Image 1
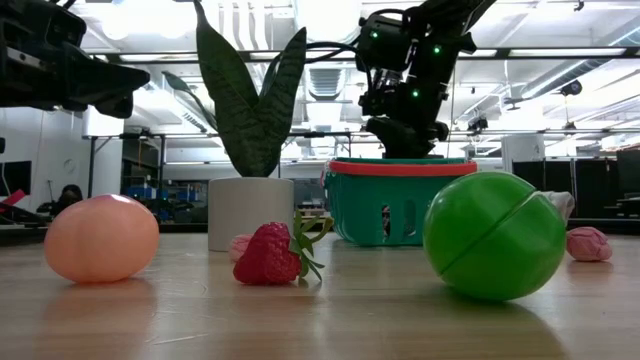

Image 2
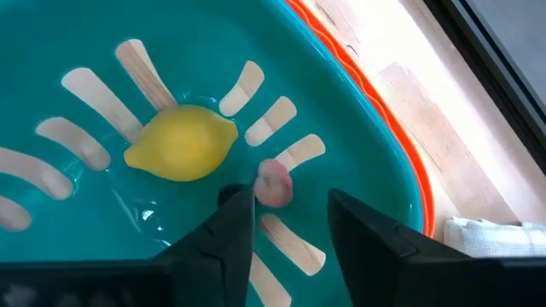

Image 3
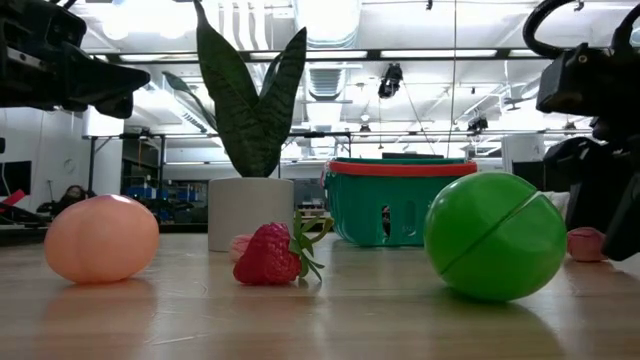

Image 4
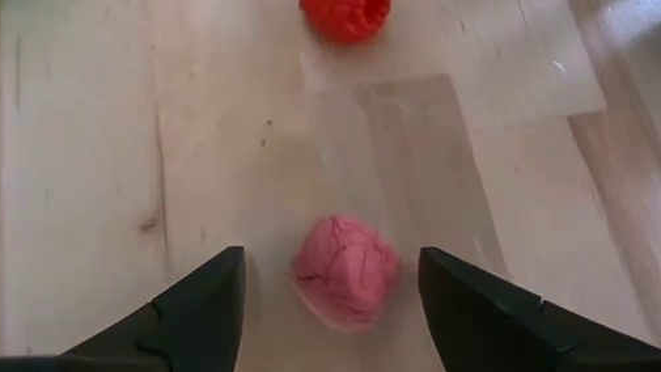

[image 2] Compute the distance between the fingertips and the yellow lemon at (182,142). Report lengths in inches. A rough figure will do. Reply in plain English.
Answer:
From the end effector fingertips to the yellow lemon at (182,142) it is 3 inches.
